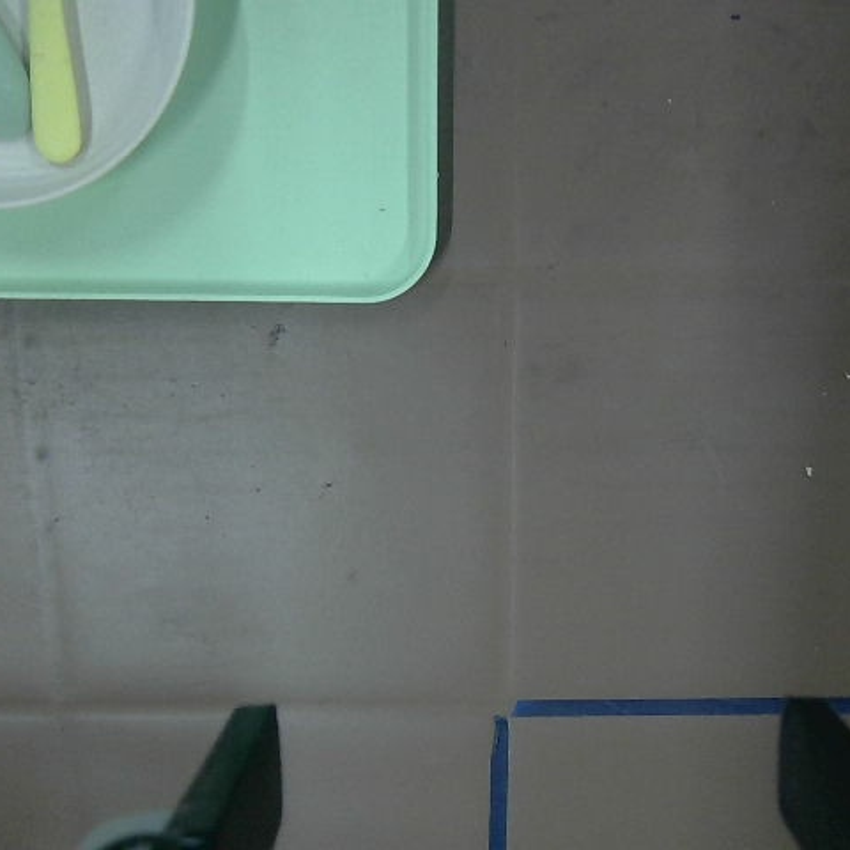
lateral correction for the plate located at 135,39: left
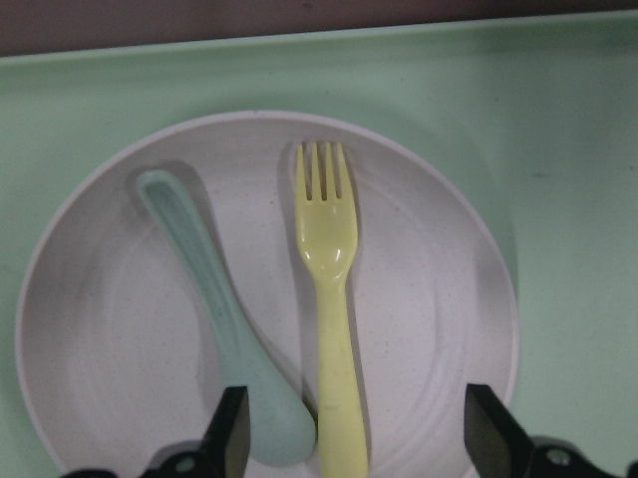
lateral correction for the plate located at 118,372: left
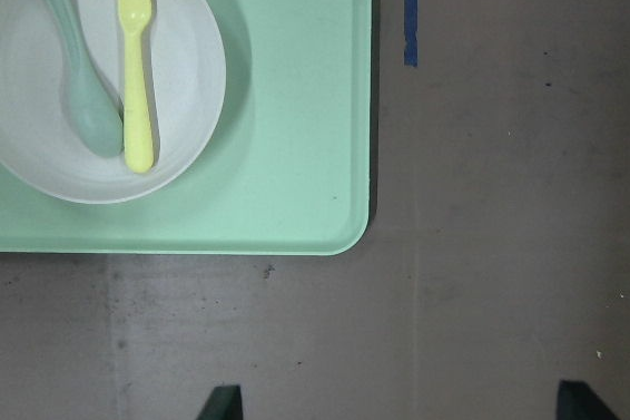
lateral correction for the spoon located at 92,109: left
